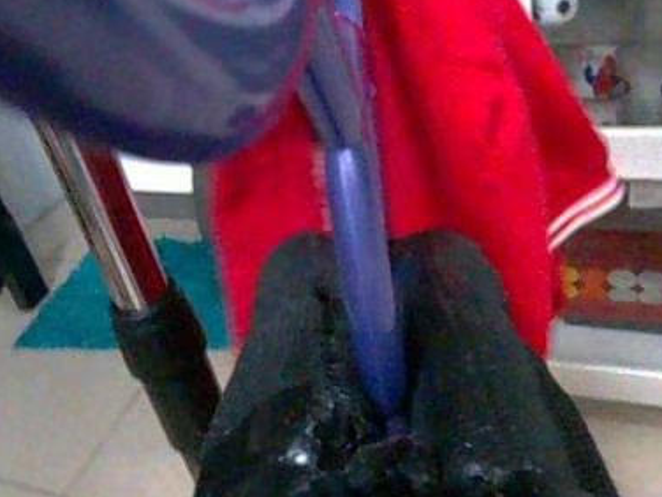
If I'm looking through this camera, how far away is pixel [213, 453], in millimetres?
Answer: about 66 millimetres
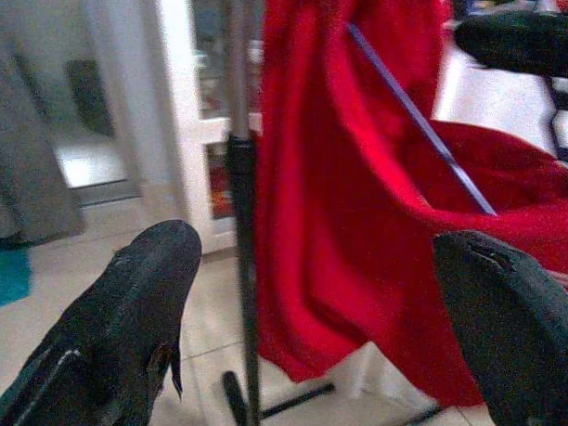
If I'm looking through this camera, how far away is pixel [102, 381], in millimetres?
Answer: about 61 millimetres
